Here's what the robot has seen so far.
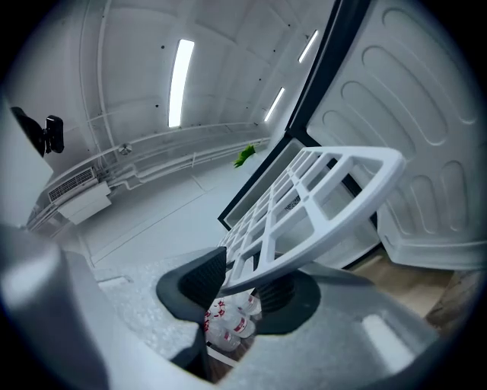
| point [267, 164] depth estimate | 0.3 meters |
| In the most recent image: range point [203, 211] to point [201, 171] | 1.1 meters |
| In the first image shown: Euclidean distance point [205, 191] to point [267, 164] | 2.5 meters |
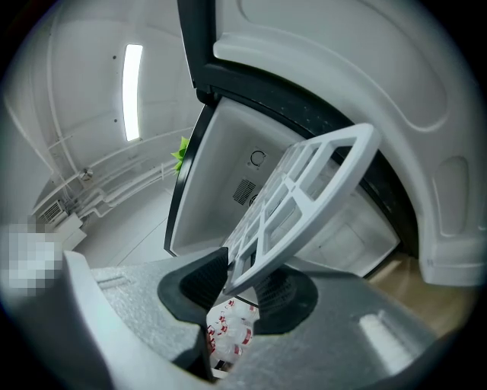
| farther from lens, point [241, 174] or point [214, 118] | Point [241, 174] |
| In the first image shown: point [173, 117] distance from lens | 1.3 meters |
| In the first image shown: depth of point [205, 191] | 2.6 meters |
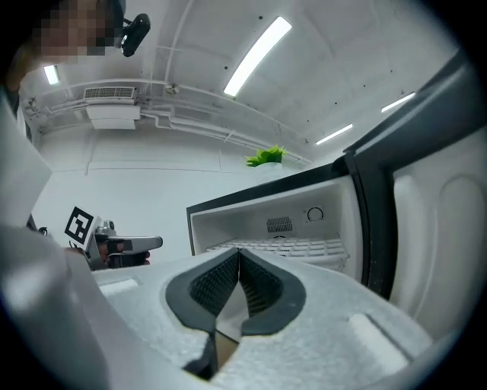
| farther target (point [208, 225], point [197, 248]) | Point [208, 225] |
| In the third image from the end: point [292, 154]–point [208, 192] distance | 2.5 meters |
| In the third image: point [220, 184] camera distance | 2.4 meters |
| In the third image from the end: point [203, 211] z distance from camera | 2.3 meters |
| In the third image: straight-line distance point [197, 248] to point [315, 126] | 4.8 meters |
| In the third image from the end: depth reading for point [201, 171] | 2.9 meters |
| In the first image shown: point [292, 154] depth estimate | 0.3 meters |
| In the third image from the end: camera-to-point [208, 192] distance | 2.6 meters |
